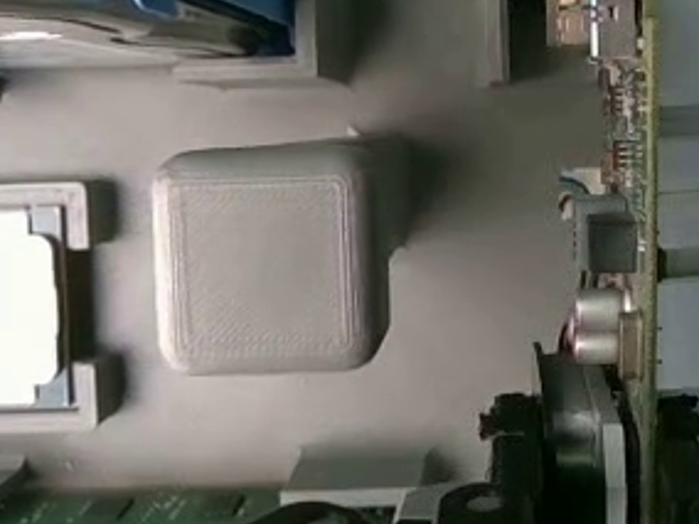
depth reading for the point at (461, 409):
27.1 cm
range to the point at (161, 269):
13.3 cm
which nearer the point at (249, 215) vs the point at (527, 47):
the point at (249, 215)
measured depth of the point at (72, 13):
14.4 cm
